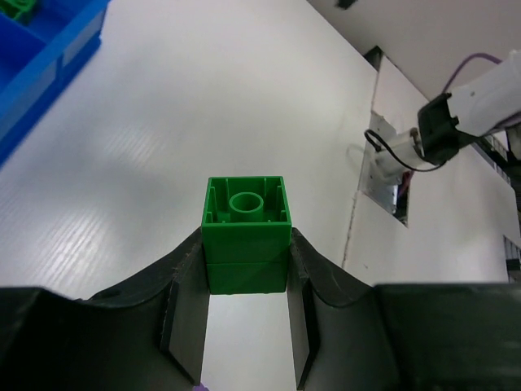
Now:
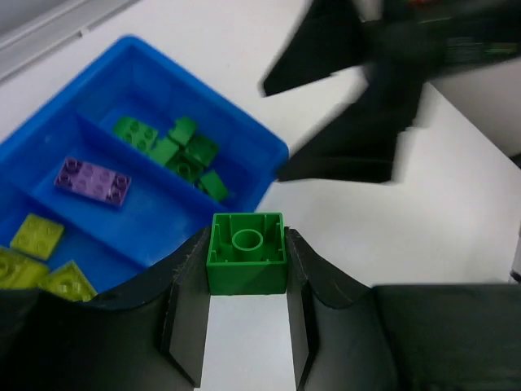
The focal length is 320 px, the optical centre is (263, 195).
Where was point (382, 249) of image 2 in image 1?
[248, 112]
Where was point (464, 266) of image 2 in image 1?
[326, 132]
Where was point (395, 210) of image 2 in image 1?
[258, 80]
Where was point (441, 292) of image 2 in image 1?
on the gripper
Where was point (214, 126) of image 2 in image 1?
out of view
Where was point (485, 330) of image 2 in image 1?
on the gripper
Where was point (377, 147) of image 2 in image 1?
out of view
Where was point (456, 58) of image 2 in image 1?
out of view
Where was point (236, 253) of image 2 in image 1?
moved
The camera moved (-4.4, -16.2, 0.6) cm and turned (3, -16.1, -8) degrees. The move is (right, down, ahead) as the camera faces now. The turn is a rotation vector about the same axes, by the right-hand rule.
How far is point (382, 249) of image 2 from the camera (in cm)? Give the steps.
Same point in image 1: (248, 112)
Lens distortion: small
Without the rotation = (248, 112) rotated by (-3, 16.1, 8) degrees = (350, 132)
Disparity in y = 132 - 249 = -117 px
Pixels from centre = 132 - 195 = -63 px
Depth = (focal length * move down - pixels from centre * move ahead) / disparity = (320 * (-16.2) - (-63) * 0.6) / (-117) = (-5184 - (-37.8)) / (-117) = -5146.2 / (-117) = 44.0 cm
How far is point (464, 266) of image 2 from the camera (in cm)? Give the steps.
Same point in image 1: (326, 132)
Lens distortion: small
Without the rotation = (326, 132) rotated by (-3, 16.1, 8) degrees = (435, 161)
Disparity in y = 161 - 266 = -105 px
Pixels from centre = 161 - 195 = -34 px
Depth = (focal length * move down - pixels from centre * move ahead) / disparity = (320 * (-16.2) - (-34) * 0.6) / (-105) = (-5184 - (-20.4)) / (-105) = -5163.6 / (-105) = 49.2 cm
